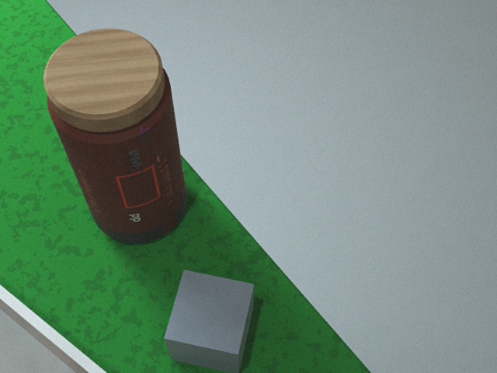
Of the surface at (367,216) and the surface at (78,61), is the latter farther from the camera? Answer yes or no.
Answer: No.
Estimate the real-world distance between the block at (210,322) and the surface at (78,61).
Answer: The distance is about 17 centimetres.
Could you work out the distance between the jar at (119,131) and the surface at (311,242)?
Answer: It comes to 91 centimetres.
